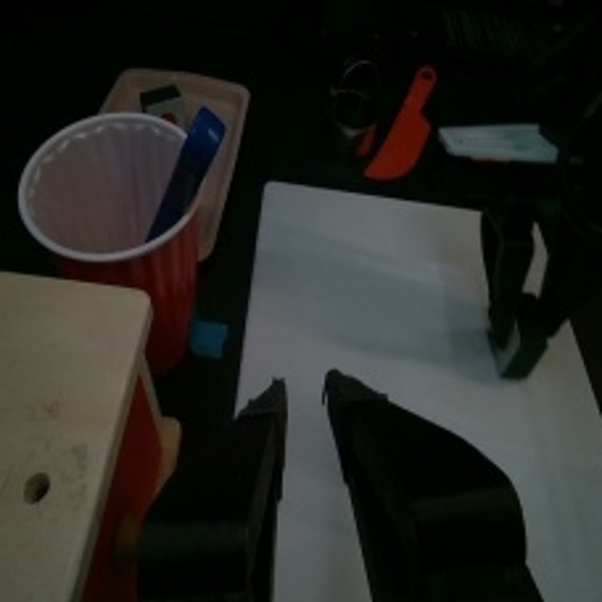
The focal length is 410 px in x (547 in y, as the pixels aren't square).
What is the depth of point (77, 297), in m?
0.19
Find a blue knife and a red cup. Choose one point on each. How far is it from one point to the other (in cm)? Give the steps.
Blue knife: pixel (204, 154), depth ≈ 18.2 cm
Red cup: pixel (109, 196), depth ≈ 28.2 cm
Difference across the image ≈ 9.1 cm
Depth difference = 28.2 - 18.2 = 10.0 cm
Straight-line distance = sqrt(difference across the image^2 + depth difference^2) = sqrt(9.1^2 + 10.0^2) = 13.5 cm
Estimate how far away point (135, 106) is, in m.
0.46
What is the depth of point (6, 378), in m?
0.17
